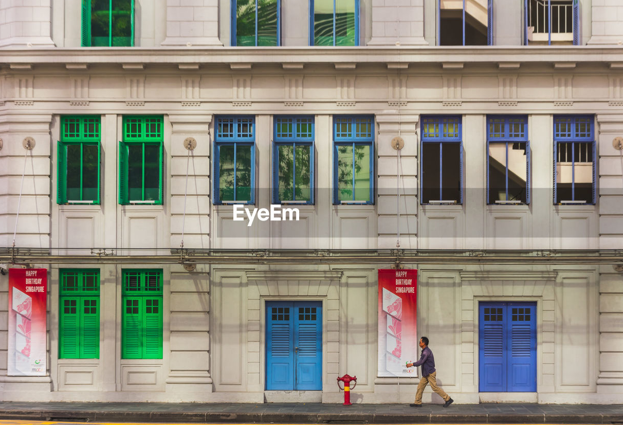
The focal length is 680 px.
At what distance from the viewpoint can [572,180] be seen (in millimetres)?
19533

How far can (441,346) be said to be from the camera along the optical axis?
19275 mm

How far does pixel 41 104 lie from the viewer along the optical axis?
65.4 feet

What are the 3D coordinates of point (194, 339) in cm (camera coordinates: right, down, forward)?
(-333, 362, 1944)

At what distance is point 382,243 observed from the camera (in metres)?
19.3

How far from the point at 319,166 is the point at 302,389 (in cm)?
638

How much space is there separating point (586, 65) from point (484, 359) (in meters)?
8.81

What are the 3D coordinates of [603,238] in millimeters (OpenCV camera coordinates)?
(8229, 740, 19248)

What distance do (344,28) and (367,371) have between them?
9.93 meters

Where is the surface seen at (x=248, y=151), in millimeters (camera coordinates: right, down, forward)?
(-1831, -1764, 19902)

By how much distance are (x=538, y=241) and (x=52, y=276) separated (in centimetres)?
1394

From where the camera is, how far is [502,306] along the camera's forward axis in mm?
19421

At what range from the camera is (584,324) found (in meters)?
19.2

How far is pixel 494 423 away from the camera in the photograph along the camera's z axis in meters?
17.3

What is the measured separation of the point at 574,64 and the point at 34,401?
17.9m

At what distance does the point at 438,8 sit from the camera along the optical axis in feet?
65.2

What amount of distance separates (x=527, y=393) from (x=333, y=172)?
325 inches

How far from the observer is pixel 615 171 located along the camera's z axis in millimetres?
19355
